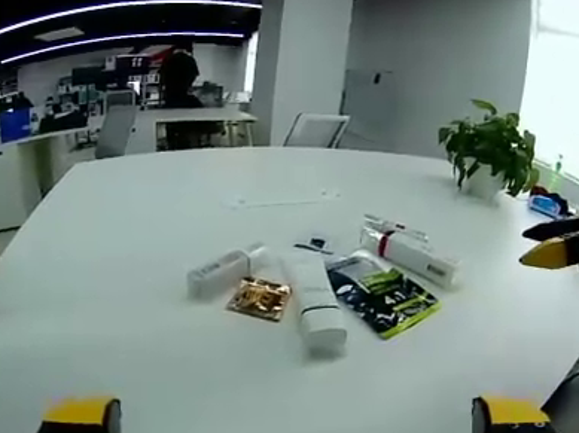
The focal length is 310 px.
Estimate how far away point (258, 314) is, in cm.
34.5
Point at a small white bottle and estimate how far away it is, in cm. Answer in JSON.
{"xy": [322, 317], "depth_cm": 31.0}
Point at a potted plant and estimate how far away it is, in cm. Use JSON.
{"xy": [490, 156], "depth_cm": 82.7}
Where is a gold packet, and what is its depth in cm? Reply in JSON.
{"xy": [258, 298], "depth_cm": 36.9}
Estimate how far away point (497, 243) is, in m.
0.62
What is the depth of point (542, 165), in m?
1.78
